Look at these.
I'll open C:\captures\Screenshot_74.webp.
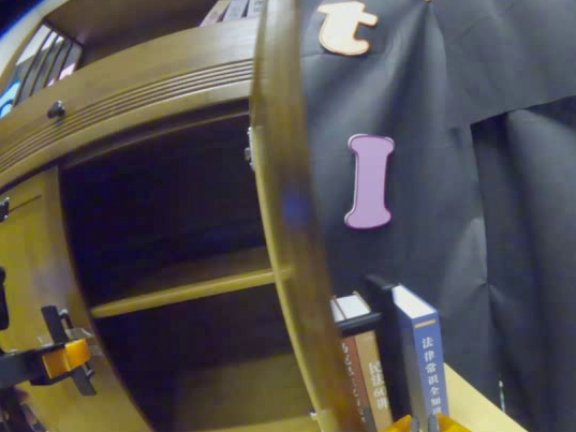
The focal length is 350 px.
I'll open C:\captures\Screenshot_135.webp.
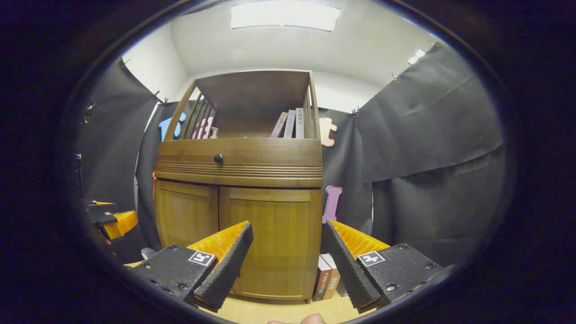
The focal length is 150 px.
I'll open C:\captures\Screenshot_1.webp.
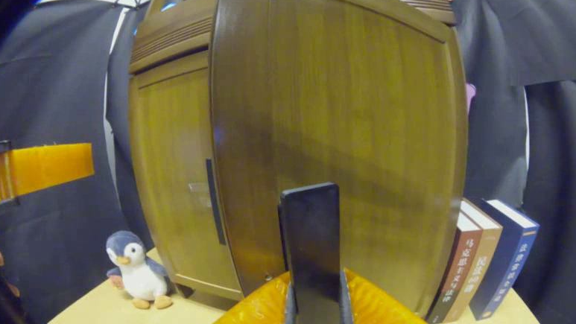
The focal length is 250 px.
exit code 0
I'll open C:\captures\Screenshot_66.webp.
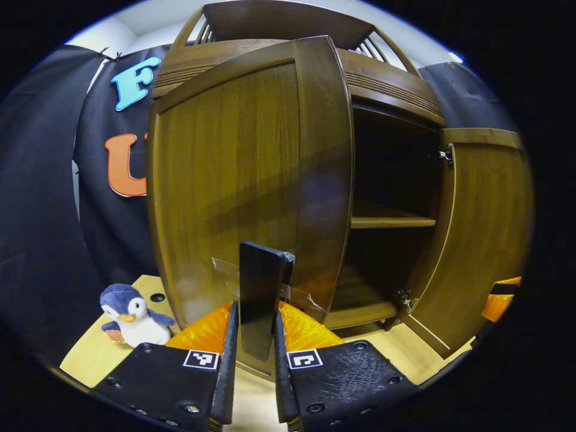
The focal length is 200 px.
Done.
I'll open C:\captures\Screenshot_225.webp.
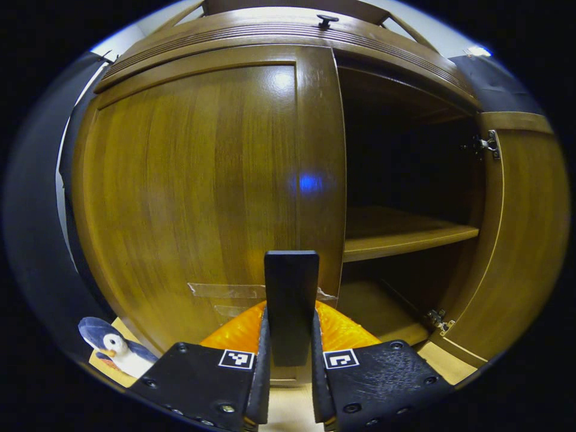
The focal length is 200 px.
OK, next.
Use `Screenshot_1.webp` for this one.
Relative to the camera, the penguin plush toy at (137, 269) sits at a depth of 45.7 cm.
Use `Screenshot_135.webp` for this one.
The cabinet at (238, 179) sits 36.2 cm from the camera.
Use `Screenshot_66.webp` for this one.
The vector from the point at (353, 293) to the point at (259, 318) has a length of 48.4 cm.
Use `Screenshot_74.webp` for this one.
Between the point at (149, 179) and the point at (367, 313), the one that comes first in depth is the point at (367, 313).
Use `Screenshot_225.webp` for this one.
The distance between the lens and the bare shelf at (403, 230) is 20.6 cm.
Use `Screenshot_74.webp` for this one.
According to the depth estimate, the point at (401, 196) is 100.7 cm from the camera.
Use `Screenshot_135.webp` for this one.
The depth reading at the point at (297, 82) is 62.7 cm.
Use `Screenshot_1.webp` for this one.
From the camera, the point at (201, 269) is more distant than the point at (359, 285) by 31.9 cm.
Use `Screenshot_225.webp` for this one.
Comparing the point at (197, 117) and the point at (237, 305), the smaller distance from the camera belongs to the point at (197, 117).
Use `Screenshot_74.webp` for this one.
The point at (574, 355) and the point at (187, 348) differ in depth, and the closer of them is the point at (574, 355).
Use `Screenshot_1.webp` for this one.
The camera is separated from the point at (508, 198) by 65.9 cm.
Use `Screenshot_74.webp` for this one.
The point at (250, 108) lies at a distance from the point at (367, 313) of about 33.8 cm.
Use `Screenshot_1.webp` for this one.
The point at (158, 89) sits 36.3 cm from the camera.
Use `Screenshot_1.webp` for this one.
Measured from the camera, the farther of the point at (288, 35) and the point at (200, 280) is the point at (200, 280).
